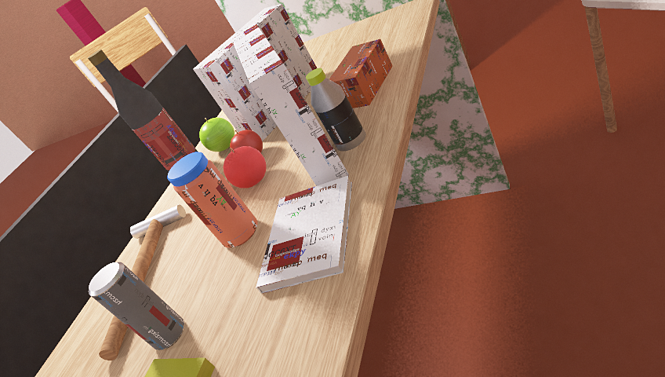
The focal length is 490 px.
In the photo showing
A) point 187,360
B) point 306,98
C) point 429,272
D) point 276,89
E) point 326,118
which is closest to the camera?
point 187,360

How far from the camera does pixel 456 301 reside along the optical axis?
1.339 metres

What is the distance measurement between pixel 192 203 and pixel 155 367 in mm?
228

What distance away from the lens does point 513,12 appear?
2433 mm

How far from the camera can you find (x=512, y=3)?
2507 millimetres

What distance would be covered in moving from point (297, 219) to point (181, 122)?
83.7cm

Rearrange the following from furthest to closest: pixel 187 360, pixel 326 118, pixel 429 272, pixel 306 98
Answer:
pixel 429 272, pixel 306 98, pixel 326 118, pixel 187 360

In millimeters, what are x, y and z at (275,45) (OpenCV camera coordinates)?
(-118, -298, 1020)

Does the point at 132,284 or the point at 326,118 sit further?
the point at 326,118

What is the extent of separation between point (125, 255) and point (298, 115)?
0.473 meters

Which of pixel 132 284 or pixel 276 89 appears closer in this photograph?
pixel 132 284

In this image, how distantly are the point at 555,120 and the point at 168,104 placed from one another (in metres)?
1.278

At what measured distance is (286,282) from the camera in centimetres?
64.8

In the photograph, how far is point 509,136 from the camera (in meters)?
1.750

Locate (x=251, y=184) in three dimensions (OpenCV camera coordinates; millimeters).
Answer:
(-145, -6, 874)

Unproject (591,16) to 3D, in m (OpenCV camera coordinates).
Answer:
(0.696, -0.462, 1.315)

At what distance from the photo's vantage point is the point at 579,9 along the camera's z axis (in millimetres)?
2164

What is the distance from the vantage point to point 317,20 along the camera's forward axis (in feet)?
4.339

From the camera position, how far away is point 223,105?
0.999m

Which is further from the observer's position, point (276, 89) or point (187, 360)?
point (276, 89)

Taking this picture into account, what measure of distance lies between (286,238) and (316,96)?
23.6 cm

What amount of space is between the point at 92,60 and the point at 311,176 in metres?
0.487

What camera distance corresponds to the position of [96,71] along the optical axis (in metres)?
2.296
